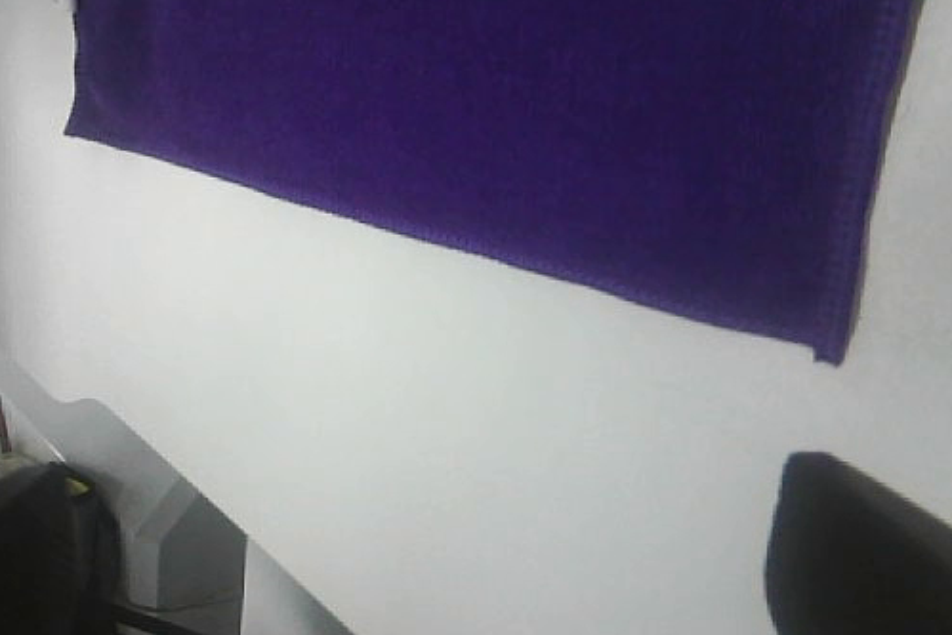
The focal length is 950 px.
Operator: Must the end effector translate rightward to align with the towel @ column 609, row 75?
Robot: Yes
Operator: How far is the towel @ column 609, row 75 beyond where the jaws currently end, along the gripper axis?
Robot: About 12.3 centimetres
